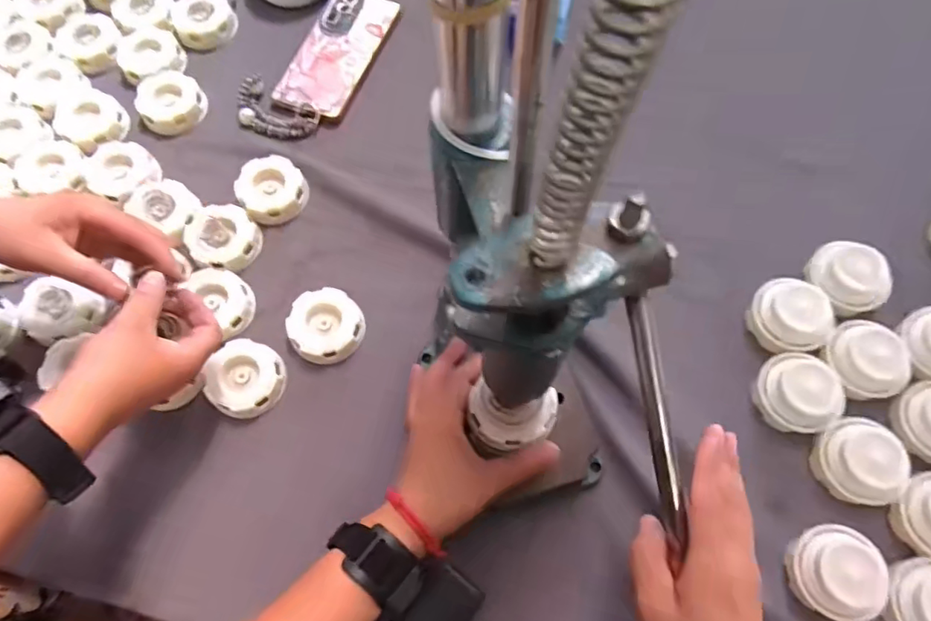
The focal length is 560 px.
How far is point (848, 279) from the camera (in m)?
0.455
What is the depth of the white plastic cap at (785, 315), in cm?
45.6
